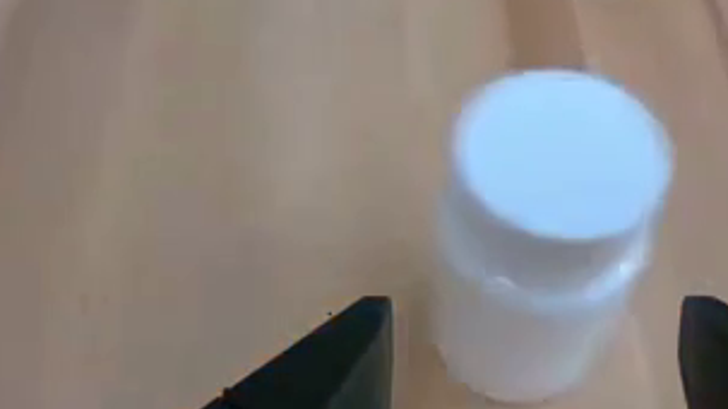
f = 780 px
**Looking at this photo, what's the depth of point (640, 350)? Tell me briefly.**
Close to 7.0 inches.

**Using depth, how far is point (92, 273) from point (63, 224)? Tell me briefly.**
Around 0.7 inches, point to point.

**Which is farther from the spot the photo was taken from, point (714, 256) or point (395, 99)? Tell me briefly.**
Point (395, 99) is deeper.

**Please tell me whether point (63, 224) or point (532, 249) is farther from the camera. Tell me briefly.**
Point (63, 224) is the farther one.

